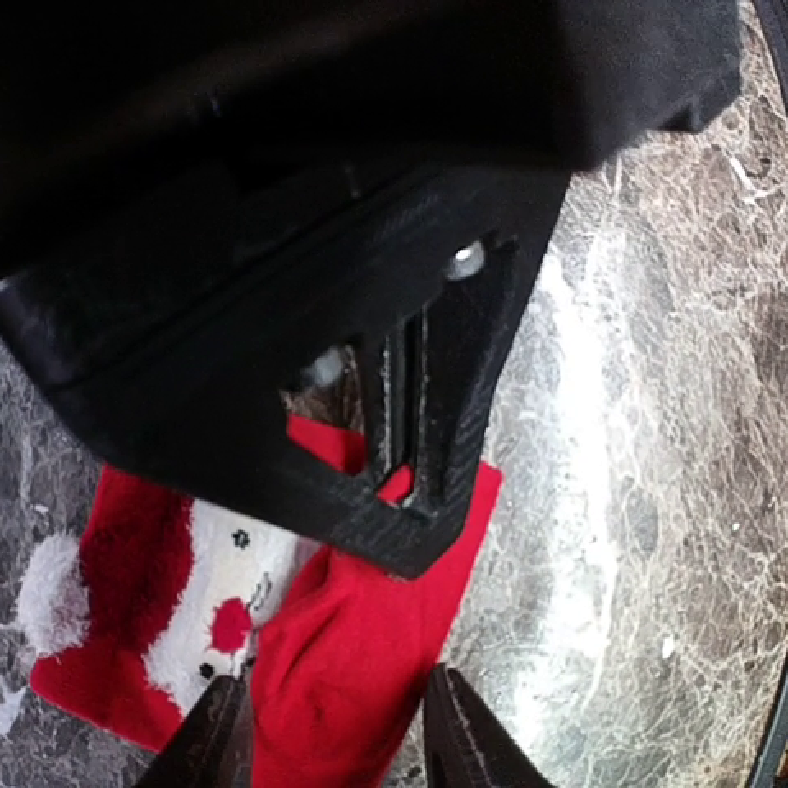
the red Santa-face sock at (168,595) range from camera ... 111 mm.
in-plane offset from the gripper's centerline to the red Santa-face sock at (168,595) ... 35 mm to the left / 1 mm up.
